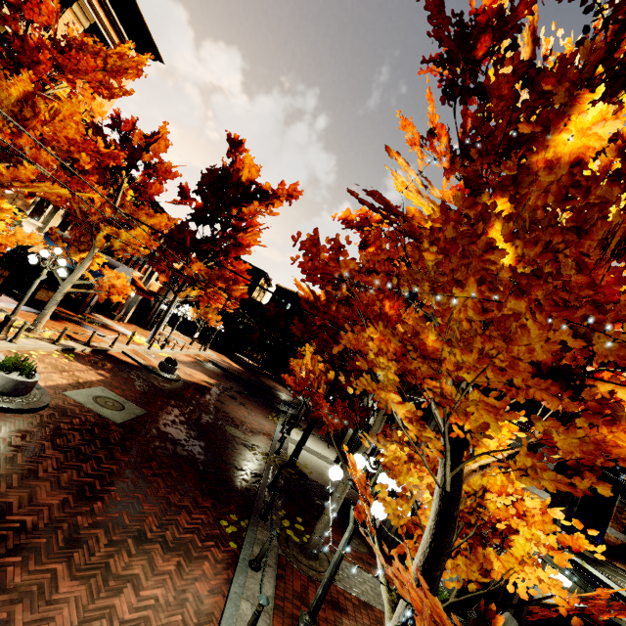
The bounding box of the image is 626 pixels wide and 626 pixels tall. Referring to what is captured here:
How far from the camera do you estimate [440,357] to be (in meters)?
2.74

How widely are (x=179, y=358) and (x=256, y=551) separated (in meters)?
19.9

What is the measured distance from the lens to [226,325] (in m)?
52.3

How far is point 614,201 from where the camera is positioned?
201cm

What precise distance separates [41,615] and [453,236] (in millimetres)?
6645

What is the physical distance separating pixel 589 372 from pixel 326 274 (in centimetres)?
282

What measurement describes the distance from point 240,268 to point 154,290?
10372 mm

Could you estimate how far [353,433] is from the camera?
66.3 feet

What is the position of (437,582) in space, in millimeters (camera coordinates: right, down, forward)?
(1239, 2677, 3109)

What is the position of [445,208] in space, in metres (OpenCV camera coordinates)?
(0.97, -0.76, 2.28)

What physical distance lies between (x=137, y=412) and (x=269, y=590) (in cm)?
771

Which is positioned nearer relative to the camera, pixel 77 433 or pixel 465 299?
pixel 465 299

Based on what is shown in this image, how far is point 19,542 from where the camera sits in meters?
4.80

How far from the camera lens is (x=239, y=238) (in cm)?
2233

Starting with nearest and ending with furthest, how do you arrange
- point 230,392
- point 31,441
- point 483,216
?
point 483,216 → point 31,441 → point 230,392

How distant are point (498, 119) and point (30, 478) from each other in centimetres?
943

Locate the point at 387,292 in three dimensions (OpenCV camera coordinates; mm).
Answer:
(883, -237, 3693)

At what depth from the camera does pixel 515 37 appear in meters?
3.02

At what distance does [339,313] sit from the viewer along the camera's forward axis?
12.6 ft

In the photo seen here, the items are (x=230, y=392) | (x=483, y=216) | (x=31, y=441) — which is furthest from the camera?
(x=230, y=392)

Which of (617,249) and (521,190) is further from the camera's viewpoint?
(521,190)

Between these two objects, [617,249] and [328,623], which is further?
[328,623]

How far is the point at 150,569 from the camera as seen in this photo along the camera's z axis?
5.53m
